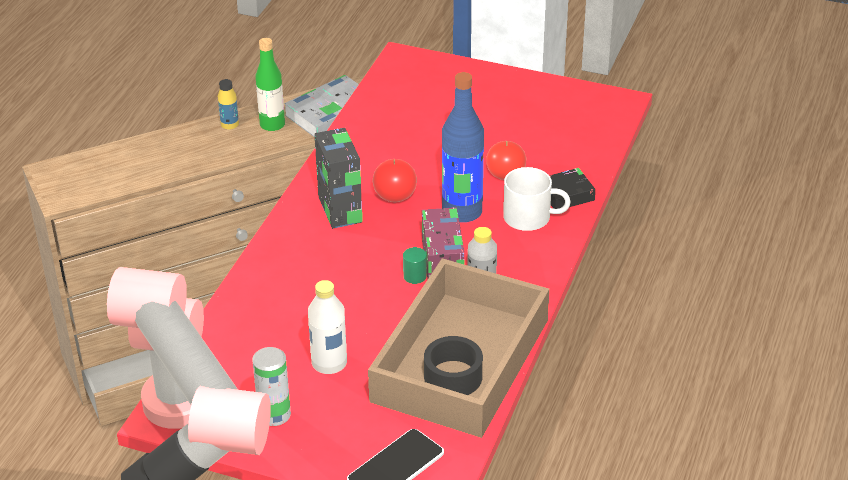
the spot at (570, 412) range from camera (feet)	13.0
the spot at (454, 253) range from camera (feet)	9.4
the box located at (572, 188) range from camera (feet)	10.1
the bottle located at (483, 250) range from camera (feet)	9.3
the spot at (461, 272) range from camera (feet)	9.3
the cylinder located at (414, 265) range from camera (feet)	9.4
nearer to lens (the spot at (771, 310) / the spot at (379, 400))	spot at (379, 400)
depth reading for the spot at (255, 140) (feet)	12.5
